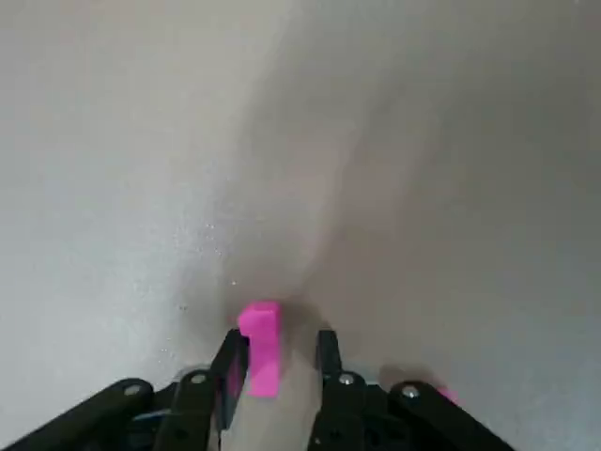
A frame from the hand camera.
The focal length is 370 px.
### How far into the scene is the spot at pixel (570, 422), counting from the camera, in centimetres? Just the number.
16.0

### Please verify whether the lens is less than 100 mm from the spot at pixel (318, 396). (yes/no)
no

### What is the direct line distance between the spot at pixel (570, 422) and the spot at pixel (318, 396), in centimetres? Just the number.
11.2

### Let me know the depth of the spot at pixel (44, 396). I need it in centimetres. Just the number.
16.3

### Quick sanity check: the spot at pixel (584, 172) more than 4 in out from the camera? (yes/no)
yes

